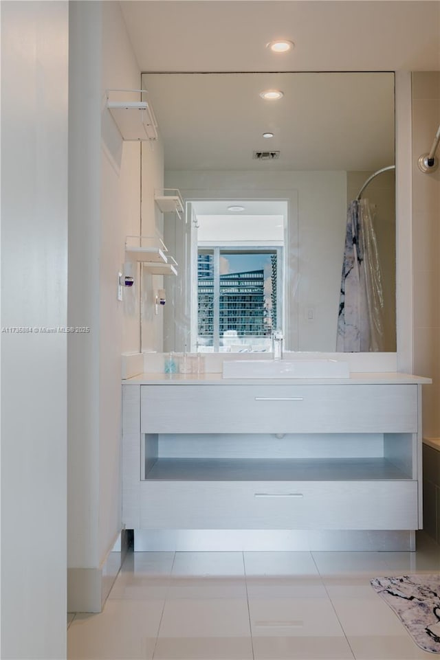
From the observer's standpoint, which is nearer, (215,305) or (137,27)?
(137,27)

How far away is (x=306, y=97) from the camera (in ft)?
9.18

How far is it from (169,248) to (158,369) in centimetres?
64

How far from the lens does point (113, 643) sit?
5.57 feet

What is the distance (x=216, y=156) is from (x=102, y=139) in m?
0.99

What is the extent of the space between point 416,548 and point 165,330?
5.27 ft

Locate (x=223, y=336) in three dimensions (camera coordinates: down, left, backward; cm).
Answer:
(3, -2, -282)

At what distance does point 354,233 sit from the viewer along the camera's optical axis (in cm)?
288

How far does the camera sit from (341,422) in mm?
2367

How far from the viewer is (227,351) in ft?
9.28

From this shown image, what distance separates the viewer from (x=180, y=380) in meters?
2.36

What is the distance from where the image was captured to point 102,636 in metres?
1.74

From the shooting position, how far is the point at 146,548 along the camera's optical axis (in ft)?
8.11

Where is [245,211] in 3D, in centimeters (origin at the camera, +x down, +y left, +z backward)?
(-62, -13, -280)

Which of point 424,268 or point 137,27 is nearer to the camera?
point 137,27

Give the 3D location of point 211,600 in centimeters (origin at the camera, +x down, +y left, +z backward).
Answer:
(101, 3, -200)

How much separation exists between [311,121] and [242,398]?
154 cm

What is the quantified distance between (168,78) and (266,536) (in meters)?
2.33

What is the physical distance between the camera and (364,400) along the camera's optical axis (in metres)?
2.37

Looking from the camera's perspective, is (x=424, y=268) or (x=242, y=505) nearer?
(x=242, y=505)

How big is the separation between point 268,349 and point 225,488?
800mm
